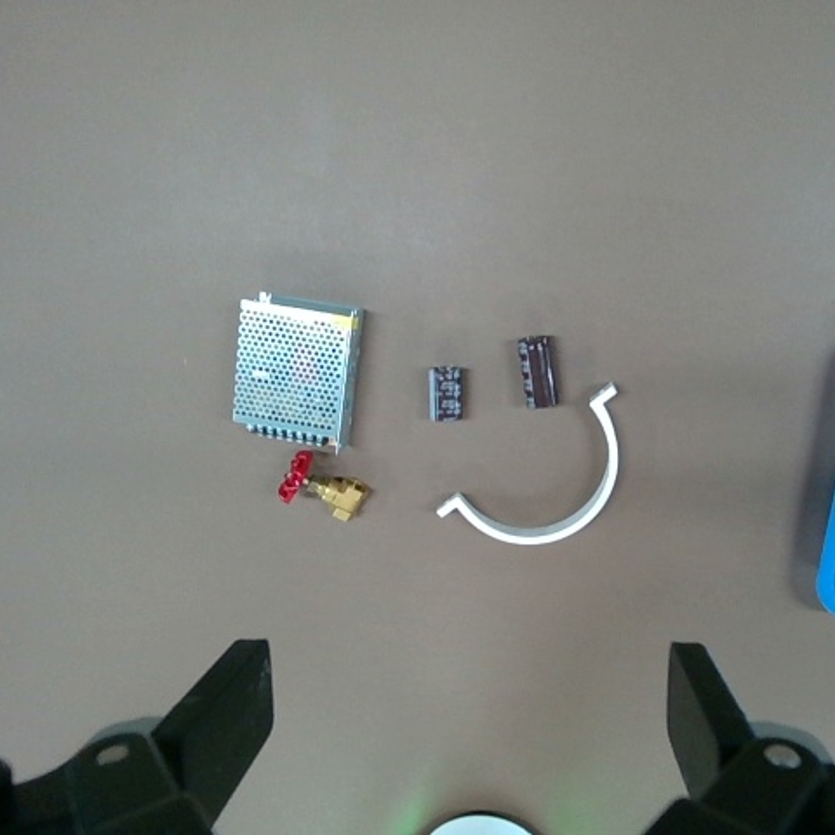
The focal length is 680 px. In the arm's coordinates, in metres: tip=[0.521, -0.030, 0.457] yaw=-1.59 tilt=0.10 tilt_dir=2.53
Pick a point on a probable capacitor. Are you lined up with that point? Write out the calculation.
Probable capacitor: pixel (534, 348)
Spot straight below the gripper: (528, 407)
Error right in the picture ≈ 0.007 m
Error up in the picture ≈ 0.055 m
Picture right, in the arm's axes = (cos(yaw), sin(yaw)) = (cos(-1.59), sin(-1.59)) = (-0.019, -1.000)
Picture up, in the arm's axes = (-sin(yaw), cos(yaw)) = (1.000, -0.019)
Move = error right * picture right + error up * picture up = 0.007 * (-0.019, -1.000) + 0.055 * (1.000, -0.019) = (0.055, -0.008) m
New position = tip + move = (0.521, -0.030) + (0.055, -0.008) = (0.576, -0.038) m
Length of the move = sqrt(0.055^2 + (-0.008)^2) = 0.056 m
Lined up (within 0.02 m)? 0.056 >= 0.02, so no
